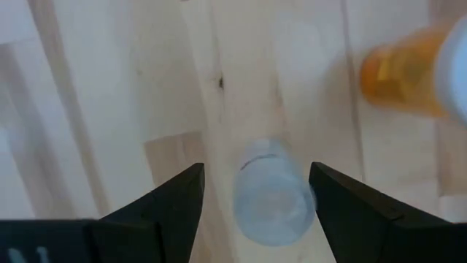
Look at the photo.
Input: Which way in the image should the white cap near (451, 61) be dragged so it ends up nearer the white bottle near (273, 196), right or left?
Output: Left.
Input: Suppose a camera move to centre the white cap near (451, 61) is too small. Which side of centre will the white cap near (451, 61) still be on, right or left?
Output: Right.
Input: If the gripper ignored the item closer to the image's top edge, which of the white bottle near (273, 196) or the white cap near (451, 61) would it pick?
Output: The white bottle.
